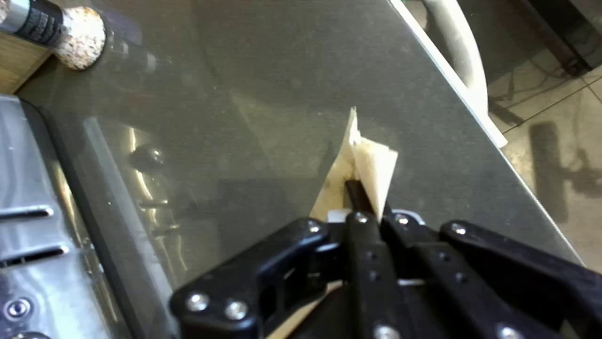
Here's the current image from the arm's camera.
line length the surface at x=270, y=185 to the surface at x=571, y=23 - 102.6 centimeters
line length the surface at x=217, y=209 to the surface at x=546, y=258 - 23.3 centimeters
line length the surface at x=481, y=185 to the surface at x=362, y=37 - 13.1 centimeters
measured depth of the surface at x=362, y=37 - 25.1 centimeters
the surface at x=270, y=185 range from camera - 27.2 centimeters
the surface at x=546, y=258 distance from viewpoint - 10.5 centimeters
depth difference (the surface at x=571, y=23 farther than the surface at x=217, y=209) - 60.2 centimeters
